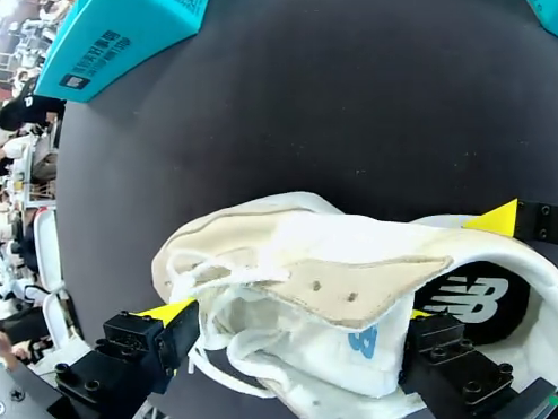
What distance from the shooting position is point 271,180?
0.190m

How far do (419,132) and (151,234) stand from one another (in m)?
0.287

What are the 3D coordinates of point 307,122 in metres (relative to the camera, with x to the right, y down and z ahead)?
(0.022, -0.068, 0.177)

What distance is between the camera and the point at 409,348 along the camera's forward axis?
63mm

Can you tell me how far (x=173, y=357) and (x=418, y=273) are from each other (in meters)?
0.093

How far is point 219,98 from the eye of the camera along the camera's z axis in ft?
0.683

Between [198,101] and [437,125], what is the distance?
220 mm

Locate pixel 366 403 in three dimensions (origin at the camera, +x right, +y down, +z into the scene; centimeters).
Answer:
(3.5, 8.0, 6.9)

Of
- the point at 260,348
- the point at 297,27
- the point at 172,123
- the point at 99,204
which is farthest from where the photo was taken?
the point at 99,204

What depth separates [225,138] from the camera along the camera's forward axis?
207 mm

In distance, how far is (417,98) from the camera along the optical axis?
0.466ft

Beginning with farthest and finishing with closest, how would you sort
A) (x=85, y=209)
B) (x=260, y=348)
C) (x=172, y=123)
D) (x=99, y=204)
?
1. (x=85, y=209)
2. (x=99, y=204)
3. (x=172, y=123)
4. (x=260, y=348)

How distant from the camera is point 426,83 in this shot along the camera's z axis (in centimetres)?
13.7

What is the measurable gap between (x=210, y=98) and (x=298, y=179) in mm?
124

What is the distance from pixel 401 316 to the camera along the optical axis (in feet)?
0.208

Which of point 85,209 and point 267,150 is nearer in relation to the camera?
point 267,150

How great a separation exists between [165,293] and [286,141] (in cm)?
14.6

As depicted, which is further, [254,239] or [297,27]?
[297,27]

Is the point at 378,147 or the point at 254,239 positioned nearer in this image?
the point at 254,239

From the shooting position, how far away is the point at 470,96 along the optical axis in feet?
0.404

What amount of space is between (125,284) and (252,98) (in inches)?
12.17

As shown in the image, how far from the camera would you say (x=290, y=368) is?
9.2 cm

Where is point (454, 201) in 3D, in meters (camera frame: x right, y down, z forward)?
(0.124, -0.006, 0.136)
